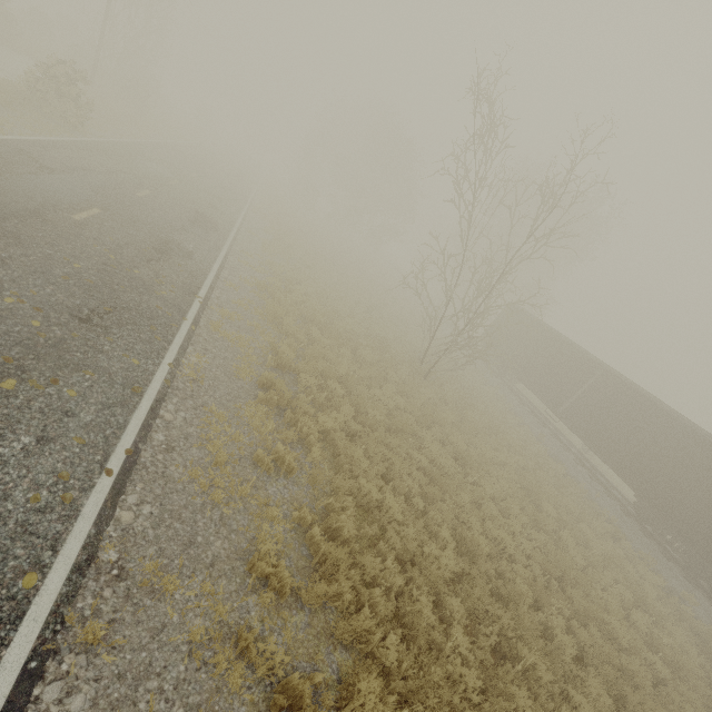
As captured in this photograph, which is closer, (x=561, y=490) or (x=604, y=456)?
(x=561, y=490)

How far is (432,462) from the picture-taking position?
36.2ft

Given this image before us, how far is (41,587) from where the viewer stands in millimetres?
3566

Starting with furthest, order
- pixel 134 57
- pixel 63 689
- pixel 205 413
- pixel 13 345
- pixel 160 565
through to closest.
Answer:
pixel 134 57, pixel 205 413, pixel 13 345, pixel 160 565, pixel 63 689

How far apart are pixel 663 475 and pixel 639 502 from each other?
1.72 m

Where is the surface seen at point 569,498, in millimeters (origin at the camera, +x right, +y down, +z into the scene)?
(8649, 5804, 14453)

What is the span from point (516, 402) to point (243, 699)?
22759mm

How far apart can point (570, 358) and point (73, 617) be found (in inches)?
935

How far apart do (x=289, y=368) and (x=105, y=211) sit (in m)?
7.64

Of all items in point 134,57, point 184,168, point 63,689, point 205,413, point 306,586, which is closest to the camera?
point 63,689

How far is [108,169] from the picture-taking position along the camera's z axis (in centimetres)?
1446

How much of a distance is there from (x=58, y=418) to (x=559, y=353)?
23925mm

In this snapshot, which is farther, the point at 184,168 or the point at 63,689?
the point at 184,168

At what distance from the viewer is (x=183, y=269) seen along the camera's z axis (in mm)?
11133

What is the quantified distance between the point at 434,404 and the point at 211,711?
1186cm

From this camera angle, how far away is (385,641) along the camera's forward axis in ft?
17.6

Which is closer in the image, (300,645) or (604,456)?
(300,645)

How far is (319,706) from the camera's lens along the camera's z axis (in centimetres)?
426

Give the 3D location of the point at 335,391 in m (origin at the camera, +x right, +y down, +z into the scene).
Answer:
(-0.60, 1.03, 10.41)

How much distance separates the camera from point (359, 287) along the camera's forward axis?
2494 cm

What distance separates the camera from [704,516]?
46.0ft

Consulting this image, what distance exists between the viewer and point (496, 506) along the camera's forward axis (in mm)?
11031
